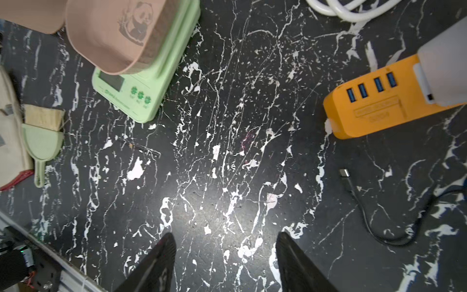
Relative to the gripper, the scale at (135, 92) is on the left.
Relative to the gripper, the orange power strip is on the right.
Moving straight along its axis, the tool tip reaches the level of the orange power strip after eighty-seven millimetres.
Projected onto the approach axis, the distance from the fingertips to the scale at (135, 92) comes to one hundred eighty-six millimetres.
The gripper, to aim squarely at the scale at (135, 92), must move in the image up.
